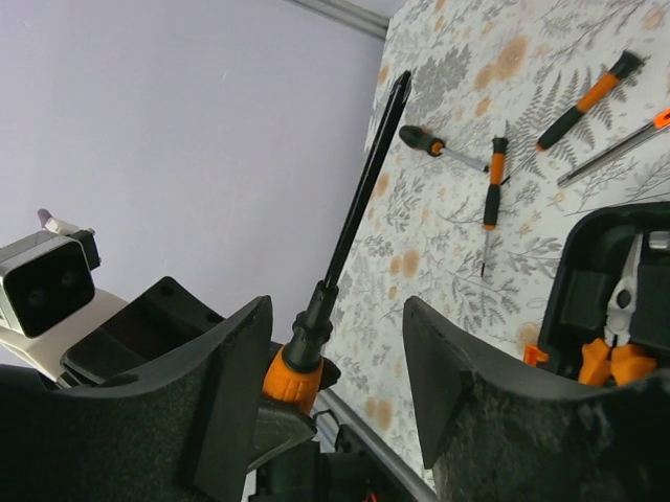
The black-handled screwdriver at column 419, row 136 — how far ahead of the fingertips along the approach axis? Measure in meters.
About 0.389 meters.
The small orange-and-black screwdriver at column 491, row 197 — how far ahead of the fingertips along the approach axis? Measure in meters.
About 0.227 meters.
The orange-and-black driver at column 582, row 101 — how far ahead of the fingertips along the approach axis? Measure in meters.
About 0.224 meters.
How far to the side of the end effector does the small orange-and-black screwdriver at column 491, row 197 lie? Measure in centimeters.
15.3 centimeters to the right.
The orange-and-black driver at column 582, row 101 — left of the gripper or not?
No.
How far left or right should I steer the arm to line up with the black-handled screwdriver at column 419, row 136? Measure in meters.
0.106 meters to the right.
